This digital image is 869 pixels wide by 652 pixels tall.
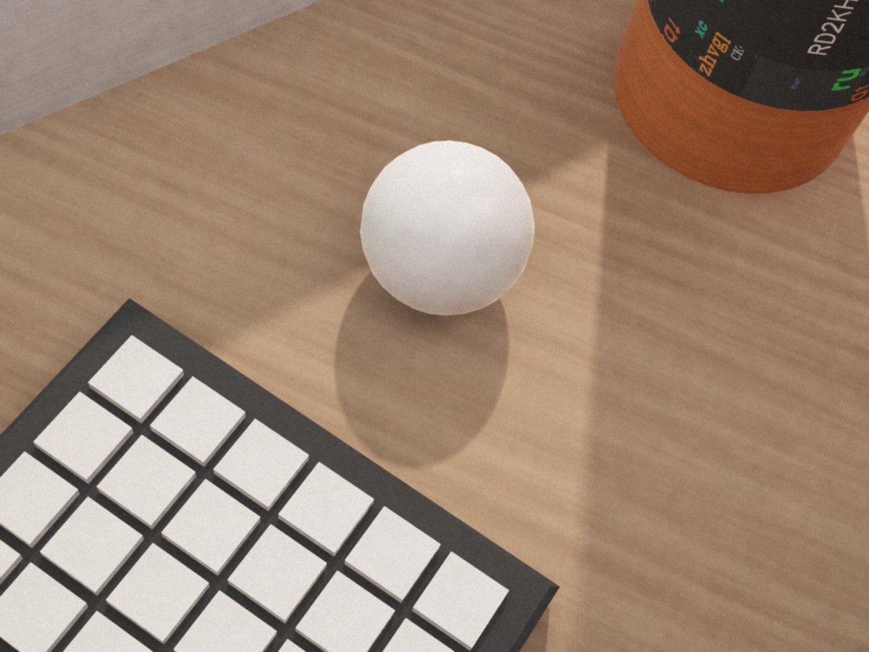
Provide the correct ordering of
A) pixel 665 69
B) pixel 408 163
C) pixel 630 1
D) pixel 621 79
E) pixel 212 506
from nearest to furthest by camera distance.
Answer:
pixel 212 506 < pixel 408 163 < pixel 665 69 < pixel 621 79 < pixel 630 1

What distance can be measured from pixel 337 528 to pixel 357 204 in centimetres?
10.3

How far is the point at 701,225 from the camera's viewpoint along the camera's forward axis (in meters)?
0.354

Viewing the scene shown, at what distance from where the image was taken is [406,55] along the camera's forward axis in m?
0.371

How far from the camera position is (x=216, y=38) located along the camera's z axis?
364mm

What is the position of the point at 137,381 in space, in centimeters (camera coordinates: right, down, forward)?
(-7.2, 1.3, 29.4)

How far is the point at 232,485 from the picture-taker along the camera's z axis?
286 mm

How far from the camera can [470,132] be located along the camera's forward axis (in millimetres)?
361

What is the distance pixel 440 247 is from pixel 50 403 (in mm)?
101

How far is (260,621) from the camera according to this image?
10.63 inches

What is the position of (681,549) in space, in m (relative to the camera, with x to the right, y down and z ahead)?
(0.063, 0.057, 0.307)

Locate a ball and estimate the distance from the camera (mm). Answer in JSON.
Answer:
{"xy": [447, 228], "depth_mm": 294}

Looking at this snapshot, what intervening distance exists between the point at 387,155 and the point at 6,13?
109mm

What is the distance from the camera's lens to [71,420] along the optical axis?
0.287 metres

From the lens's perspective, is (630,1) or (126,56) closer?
(126,56)

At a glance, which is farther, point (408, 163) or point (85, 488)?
point (408, 163)

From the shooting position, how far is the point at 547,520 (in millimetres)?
306

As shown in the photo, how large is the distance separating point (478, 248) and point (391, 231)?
0.072ft
